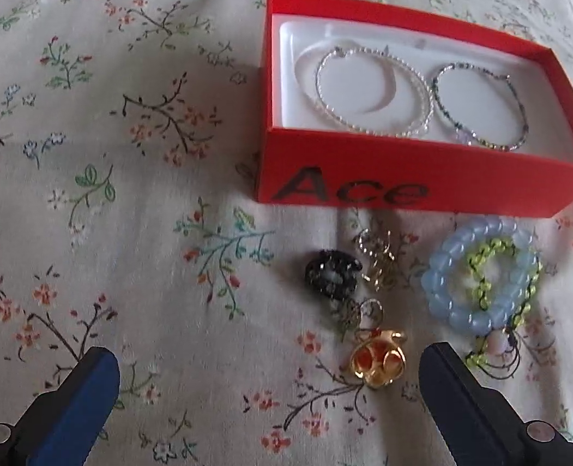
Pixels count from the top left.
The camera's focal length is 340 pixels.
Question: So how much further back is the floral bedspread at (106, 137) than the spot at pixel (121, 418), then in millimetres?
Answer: Around 44 mm.

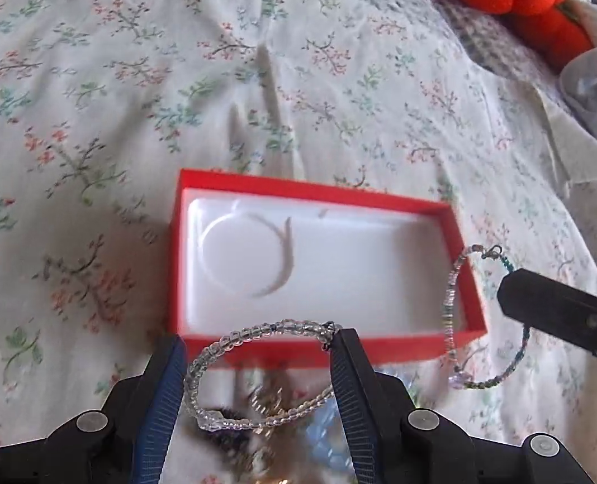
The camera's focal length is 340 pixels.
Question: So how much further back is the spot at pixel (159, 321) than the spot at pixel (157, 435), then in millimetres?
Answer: Around 139 mm.

